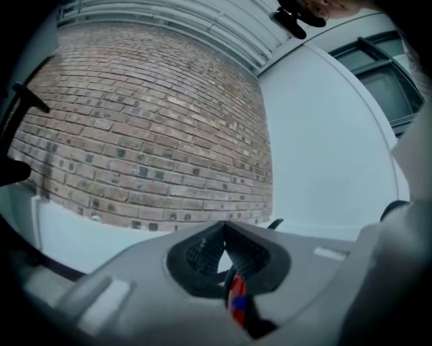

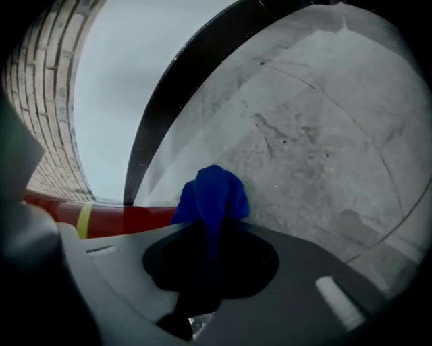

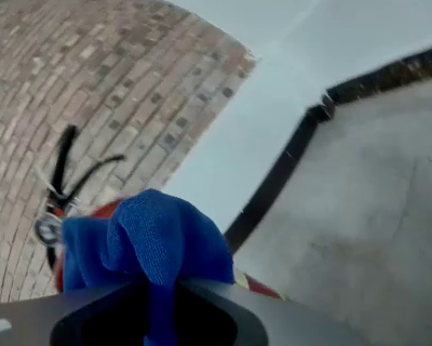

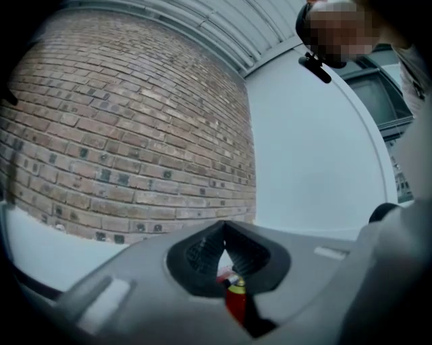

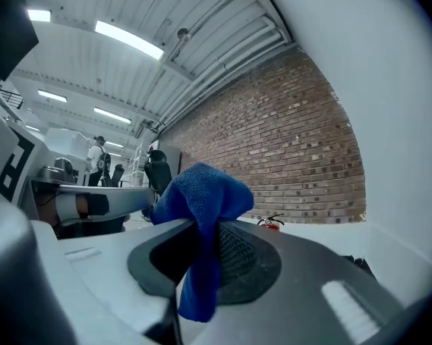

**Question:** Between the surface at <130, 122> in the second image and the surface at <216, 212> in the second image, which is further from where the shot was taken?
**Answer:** The surface at <130, 122> in the second image.

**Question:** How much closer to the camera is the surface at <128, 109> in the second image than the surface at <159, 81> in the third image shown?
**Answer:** 285 mm.

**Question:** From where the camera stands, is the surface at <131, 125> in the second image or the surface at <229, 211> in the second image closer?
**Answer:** The surface at <229, 211> in the second image.

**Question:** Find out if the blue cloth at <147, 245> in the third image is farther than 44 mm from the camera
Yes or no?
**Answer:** Yes.

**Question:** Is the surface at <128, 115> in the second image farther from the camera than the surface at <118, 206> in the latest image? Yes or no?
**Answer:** Yes.

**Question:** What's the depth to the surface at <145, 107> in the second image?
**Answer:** Approximately 233 mm.

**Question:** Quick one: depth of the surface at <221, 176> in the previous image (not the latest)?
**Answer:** Approximately 643 mm.

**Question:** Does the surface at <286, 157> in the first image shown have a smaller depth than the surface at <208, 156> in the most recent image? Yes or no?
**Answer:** Yes.

